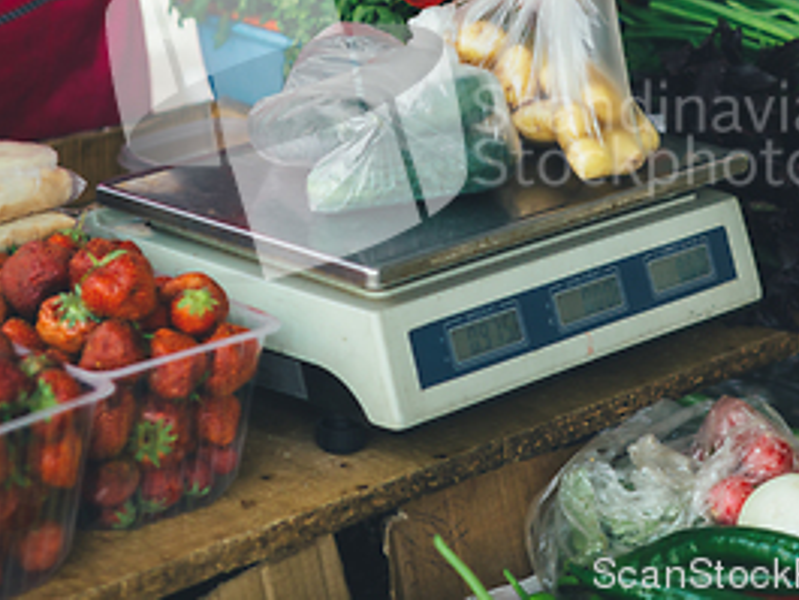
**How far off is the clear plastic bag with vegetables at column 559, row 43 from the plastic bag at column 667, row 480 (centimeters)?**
~25.9 centimeters

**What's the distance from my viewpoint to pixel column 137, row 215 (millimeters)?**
~996 millimeters

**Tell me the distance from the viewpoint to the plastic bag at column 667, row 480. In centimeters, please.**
~102.7 centimeters

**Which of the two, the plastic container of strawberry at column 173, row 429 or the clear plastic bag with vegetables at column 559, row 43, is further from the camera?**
The clear plastic bag with vegetables

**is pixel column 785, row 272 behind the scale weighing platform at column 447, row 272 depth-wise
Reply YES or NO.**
YES

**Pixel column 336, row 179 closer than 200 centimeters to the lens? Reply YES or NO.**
YES

